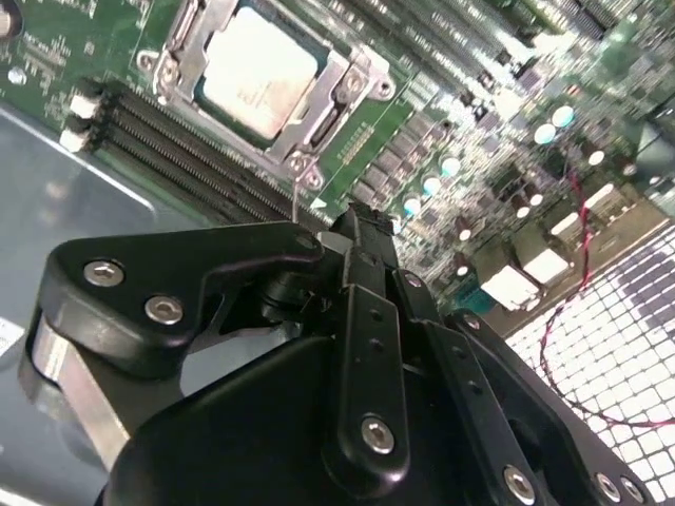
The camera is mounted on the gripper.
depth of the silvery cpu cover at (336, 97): 18.4 cm
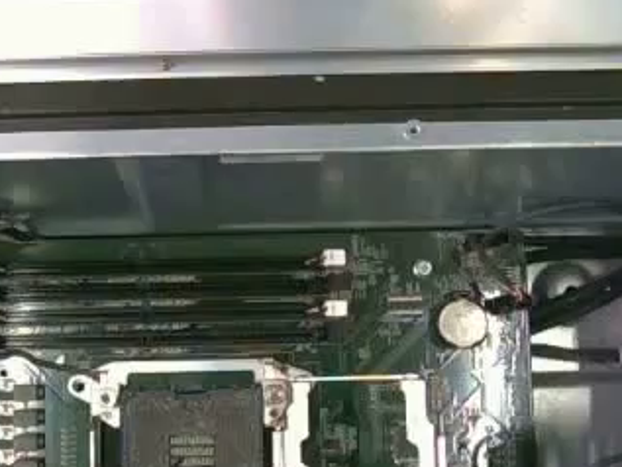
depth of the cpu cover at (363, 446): 32.4 cm
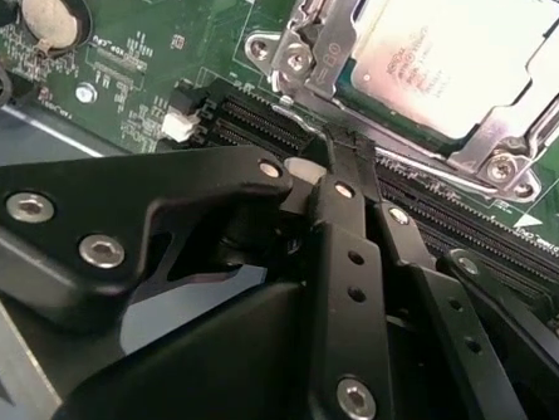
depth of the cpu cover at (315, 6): 13.3 cm
